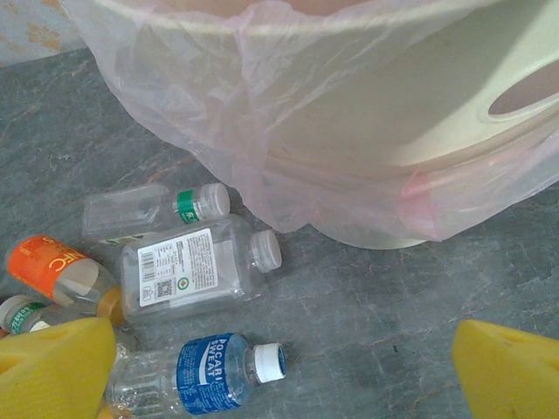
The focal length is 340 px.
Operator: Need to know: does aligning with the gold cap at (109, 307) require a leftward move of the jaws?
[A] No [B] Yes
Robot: B
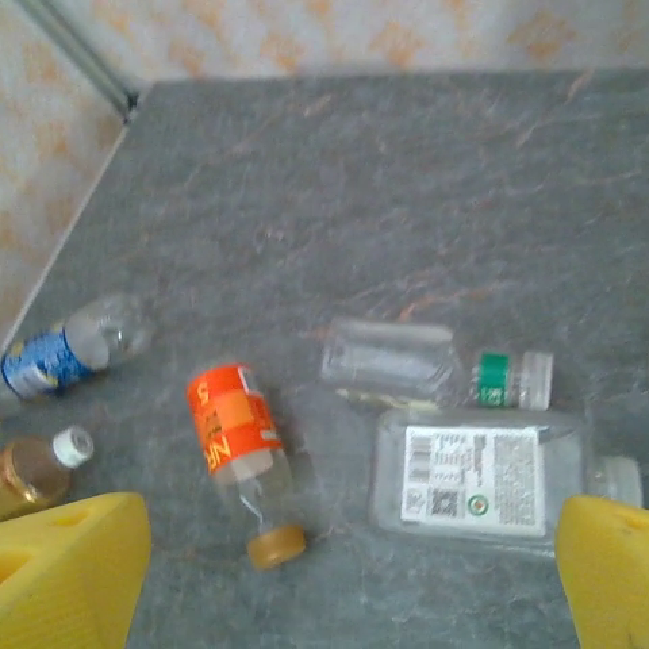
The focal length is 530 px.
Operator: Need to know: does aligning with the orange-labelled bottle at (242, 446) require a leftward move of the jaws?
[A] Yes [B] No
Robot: A
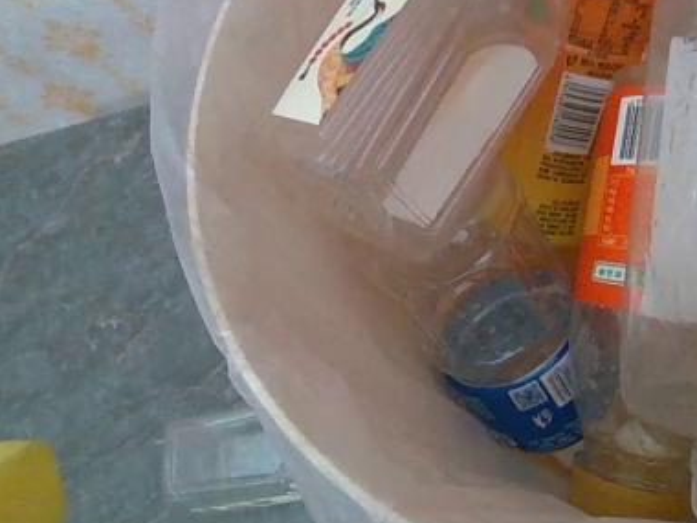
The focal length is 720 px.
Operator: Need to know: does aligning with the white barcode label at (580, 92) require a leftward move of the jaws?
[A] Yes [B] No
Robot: B
